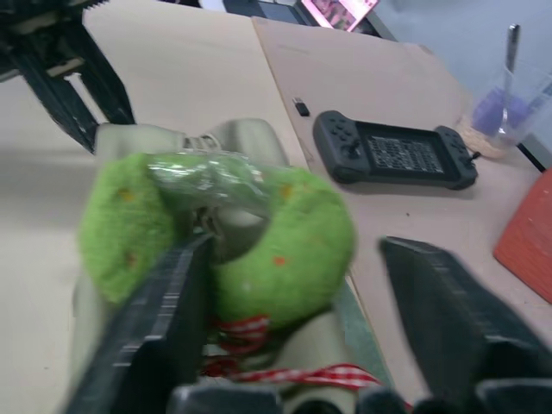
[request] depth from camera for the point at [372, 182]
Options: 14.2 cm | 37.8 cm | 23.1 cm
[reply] 37.8 cm
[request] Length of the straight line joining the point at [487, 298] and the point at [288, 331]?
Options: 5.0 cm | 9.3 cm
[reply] 5.0 cm
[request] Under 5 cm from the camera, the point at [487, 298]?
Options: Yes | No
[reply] No
